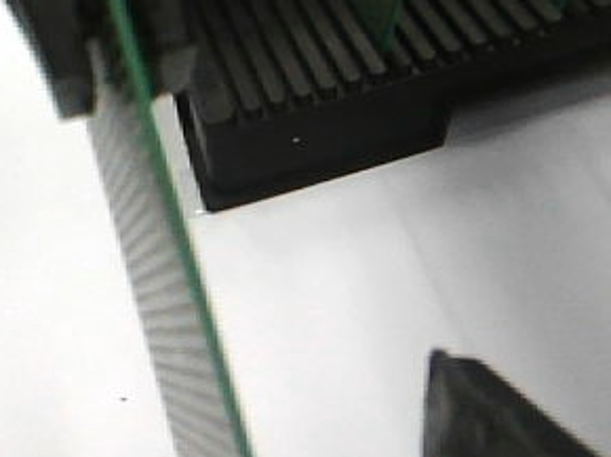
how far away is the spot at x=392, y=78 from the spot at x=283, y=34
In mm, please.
~51 mm
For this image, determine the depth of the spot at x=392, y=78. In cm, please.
Estimated at 36.3 cm.
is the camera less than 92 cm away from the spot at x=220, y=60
yep
